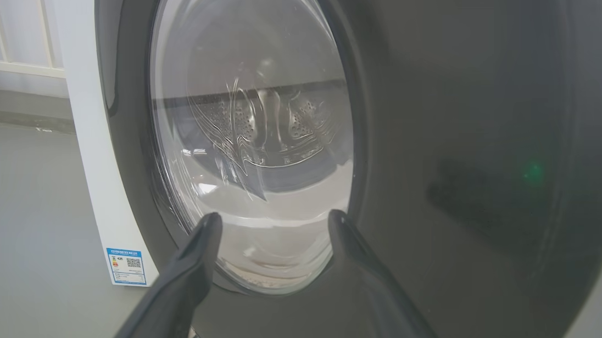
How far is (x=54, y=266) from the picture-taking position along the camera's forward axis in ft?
1.87

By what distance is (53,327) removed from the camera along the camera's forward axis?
1.526ft

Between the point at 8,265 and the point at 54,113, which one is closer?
the point at 8,265

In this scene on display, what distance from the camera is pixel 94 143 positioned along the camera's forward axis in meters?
0.40

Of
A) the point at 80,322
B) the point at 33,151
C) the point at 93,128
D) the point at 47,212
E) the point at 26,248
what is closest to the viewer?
the point at 93,128

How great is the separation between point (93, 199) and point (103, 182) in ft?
0.14

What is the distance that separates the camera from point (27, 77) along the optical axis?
1083mm

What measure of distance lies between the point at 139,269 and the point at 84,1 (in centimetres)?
47.4

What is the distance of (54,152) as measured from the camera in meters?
0.94

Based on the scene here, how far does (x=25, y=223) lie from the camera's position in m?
0.65

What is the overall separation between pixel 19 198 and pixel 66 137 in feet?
1.38

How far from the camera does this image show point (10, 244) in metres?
0.59

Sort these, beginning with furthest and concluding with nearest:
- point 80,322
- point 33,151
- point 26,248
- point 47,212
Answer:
point 33,151 > point 47,212 > point 26,248 > point 80,322

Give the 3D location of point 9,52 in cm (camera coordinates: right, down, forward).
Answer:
(-113.5, -45.8, 94.7)

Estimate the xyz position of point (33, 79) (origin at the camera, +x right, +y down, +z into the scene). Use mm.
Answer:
(-1173, -397, 1092)

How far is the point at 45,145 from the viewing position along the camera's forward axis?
0.96 meters

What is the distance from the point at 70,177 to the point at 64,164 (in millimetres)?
93

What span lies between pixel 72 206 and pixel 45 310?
342mm

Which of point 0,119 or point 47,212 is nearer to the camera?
point 47,212

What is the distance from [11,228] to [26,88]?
33.87 inches

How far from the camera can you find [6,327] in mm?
442

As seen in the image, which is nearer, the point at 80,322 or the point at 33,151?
the point at 80,322

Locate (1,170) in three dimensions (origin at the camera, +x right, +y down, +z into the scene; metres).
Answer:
(-0.960, 0.006, 0.783)
